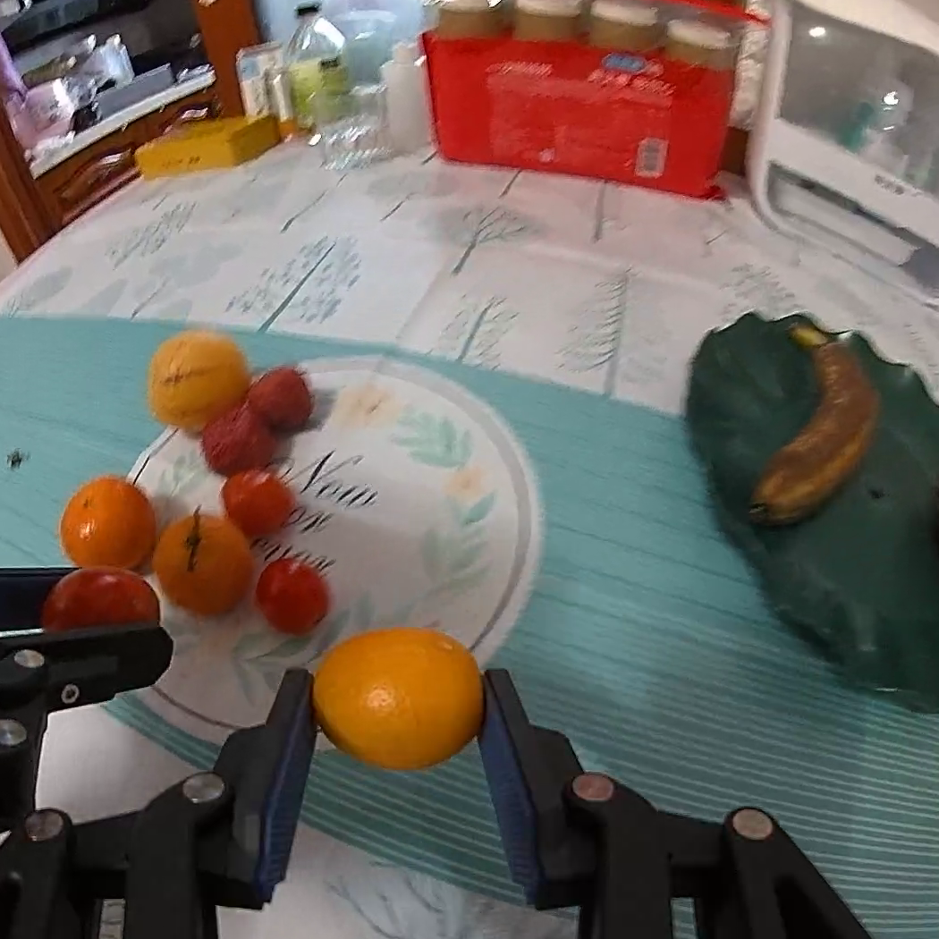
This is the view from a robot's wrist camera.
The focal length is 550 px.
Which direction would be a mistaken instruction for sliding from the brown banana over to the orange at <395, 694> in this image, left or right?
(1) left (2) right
2
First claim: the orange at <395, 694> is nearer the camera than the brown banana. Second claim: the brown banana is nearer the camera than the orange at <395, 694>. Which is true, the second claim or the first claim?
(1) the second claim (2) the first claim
2
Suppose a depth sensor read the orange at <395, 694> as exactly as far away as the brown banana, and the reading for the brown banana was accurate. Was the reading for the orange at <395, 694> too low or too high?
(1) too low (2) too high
2
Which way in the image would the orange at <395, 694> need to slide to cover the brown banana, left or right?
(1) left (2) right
2
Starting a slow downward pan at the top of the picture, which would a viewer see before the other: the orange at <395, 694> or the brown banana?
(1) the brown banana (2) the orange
1
